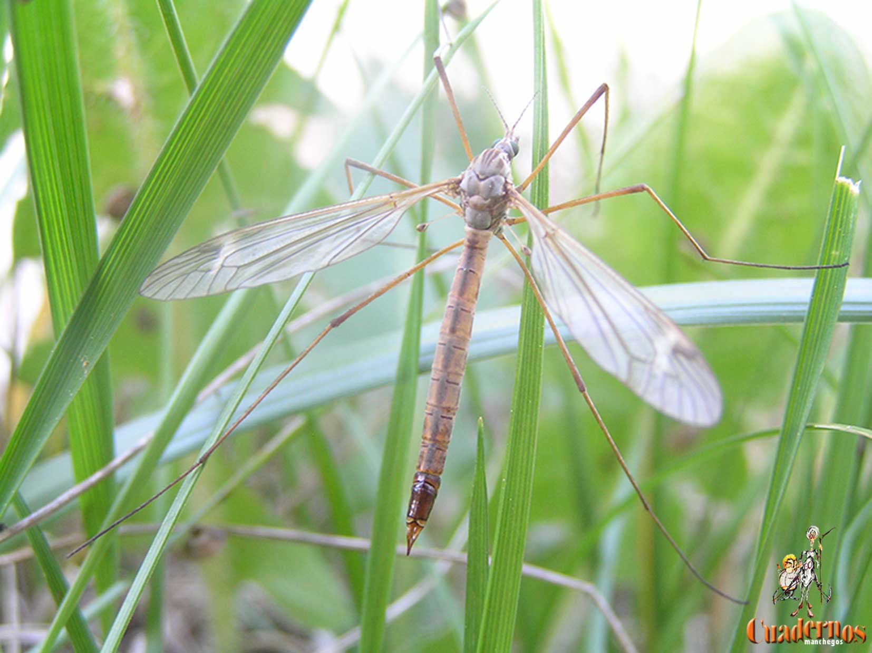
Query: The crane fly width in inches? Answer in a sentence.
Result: In reality, the crane fly is 1.5 inches wide.
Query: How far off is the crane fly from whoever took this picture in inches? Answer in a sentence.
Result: The scene depth at the crane fly is 2.5 inches.
